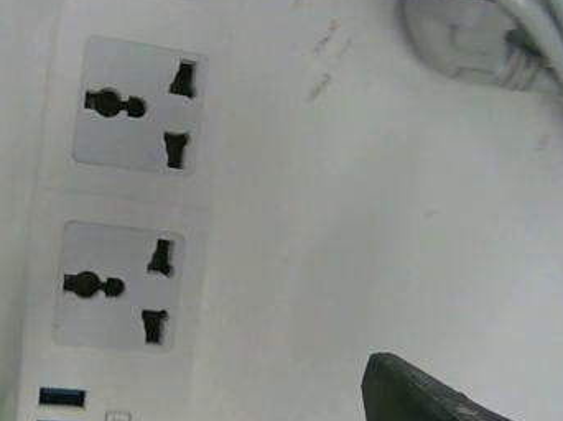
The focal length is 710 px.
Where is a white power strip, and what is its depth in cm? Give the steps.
Location: (119, 239)
Opposite edges: (30, 264), (200, 283)
Size in the image = sqrt((200 - 30)^2 + (283 - 264)^2) = 171 px
Real size ≈ 4.7 cm
Depth = focal length * real size / size in the image = 710 * 4.7 / 171 = 19.5 cm
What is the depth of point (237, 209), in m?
0.233
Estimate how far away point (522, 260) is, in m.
0.261
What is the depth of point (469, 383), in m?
0.261
